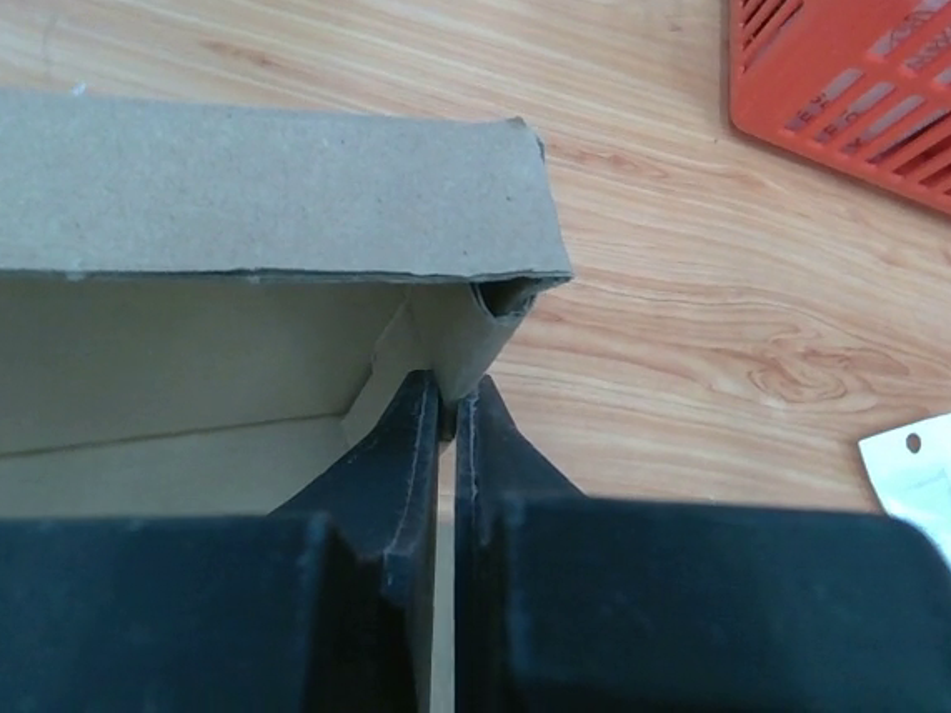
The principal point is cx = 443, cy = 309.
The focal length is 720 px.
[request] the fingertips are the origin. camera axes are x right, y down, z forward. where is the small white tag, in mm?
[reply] (184, 38, 119)
